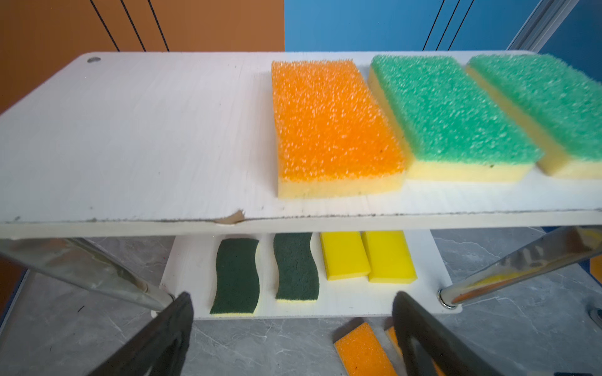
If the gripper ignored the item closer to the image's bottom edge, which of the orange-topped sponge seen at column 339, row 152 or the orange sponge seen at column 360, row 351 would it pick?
the orange-topped sponge
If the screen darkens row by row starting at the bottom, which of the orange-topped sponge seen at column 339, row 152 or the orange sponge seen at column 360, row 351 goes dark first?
the orange sponge
